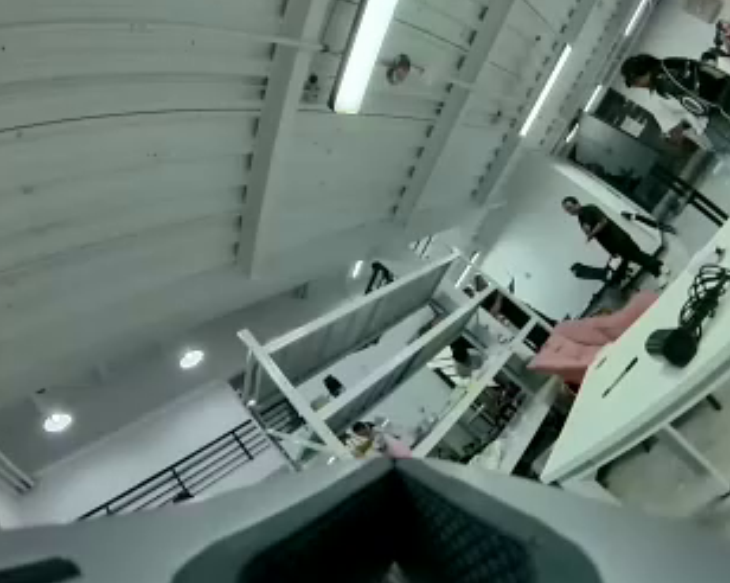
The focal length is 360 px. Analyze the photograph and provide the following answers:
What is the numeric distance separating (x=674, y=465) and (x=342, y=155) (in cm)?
294.0

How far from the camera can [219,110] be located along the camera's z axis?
1.77 meters

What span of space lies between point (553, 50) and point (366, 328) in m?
4.27

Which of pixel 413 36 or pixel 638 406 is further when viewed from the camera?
pixel 413 36

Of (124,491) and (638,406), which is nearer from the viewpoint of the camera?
(638,406)

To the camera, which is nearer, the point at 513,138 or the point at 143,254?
the point at 143,254

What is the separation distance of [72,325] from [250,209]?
4.339ft

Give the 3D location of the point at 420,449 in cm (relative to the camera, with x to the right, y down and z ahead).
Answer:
(24.7, 72.4, 154.0)

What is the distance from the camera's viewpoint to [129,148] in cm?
155.0

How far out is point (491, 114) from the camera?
3816mm

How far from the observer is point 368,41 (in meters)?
1.63

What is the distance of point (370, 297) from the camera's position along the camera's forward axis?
2206 mm

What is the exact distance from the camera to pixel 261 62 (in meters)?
1.72

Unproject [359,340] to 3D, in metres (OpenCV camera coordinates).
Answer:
(-0.046, 0.358, 2.606)

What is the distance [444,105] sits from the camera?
10.098 ft

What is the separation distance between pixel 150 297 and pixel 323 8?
2.00 m

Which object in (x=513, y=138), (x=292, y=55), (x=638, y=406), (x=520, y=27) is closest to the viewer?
(x=638, y=406)

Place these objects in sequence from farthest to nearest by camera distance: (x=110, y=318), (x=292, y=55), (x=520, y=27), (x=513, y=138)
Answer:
(x=513, y=138)
(x=520, y=27)
(x=110, y=318)
(x=292, y=55)

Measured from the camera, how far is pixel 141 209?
5.997 feet

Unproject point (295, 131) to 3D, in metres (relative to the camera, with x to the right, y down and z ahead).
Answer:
(-0.476, -1.059, 2.229)

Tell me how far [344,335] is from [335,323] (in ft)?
0.98

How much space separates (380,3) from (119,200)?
169.6cm

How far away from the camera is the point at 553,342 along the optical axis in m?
2.12
